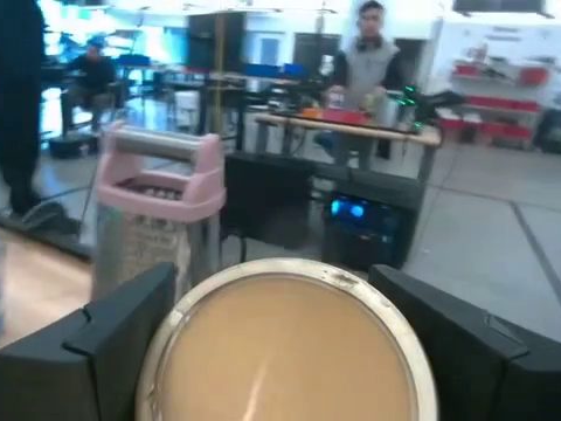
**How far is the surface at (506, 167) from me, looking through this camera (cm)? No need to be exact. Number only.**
499

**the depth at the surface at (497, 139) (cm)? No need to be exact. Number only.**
494

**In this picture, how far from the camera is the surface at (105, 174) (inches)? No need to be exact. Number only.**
13

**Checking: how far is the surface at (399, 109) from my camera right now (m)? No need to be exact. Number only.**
2.63

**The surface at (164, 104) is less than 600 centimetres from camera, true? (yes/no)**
Yes

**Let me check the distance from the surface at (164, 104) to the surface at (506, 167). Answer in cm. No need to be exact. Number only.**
421

